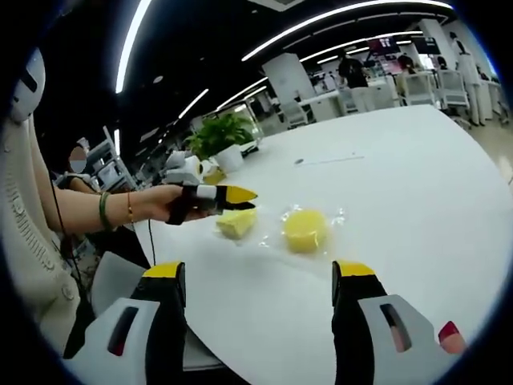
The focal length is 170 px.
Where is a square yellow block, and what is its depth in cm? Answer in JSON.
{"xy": [236, 225], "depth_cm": 37.3}
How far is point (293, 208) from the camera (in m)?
0.39
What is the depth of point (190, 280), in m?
0.33
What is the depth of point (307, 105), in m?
2.91
